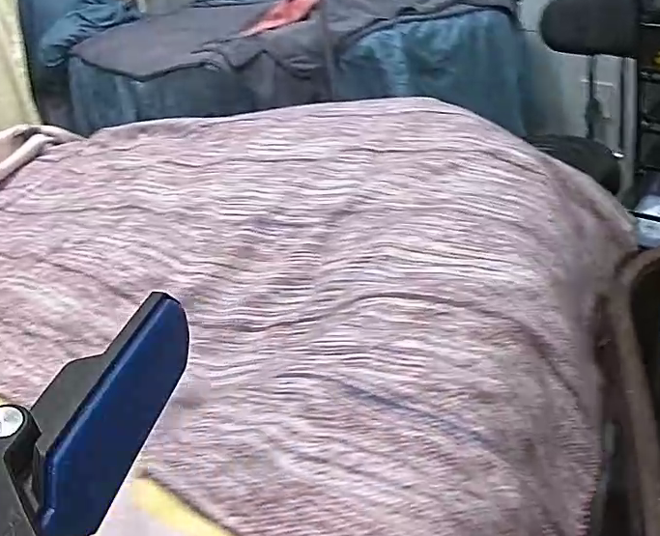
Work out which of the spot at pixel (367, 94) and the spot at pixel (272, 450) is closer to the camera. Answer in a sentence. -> In the comparison between the spot at pixel (367, 94) and the spot at pixel (272, 450), the closer to the camera is the spot at pixel (272, 450).
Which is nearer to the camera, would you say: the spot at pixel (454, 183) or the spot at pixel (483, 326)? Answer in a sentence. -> The nearer to the camera, of the spot at pixel (454, 183) and the spot at pixel (483, 326), is the spot at pixel (483, 326).
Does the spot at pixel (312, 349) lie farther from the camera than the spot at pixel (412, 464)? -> yep
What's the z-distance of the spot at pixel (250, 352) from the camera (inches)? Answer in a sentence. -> The distance between the lens and the spot at pixel (250, 352) is 13.8 inches.
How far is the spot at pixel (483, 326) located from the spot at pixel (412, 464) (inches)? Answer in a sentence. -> The distance of the spot at pixel (483, 326) from the spot at pixel (412, 464) is about 3.3 inches.
